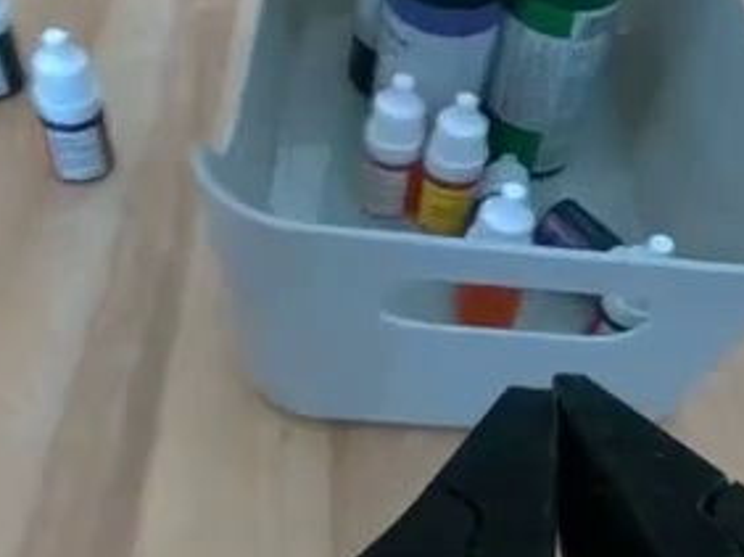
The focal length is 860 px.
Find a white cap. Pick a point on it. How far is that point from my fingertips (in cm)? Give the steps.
Where the fingertips would meet: at (550, 406), depth: about 10.9 cm
White cap: at (62, 72), depth: about 23.5 cm
Ahead = object depth - fingertip depth = 23.5 - 10.9 = 12.6 cm
Right of the fingertips: about -12.2 cm
Down from the fingertips: about -7.0 cm
Straight-line distance = sqrt(ahead^2 + right^2 + down^2) = sqrt(12.6^2 + (-12.2)^2 + (-7.0)^2) = 18.9 cm
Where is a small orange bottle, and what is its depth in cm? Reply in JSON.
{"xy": [484, 304], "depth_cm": 21.5}
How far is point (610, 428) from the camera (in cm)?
8.8
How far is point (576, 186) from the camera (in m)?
0.30
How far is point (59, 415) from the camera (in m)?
0.21
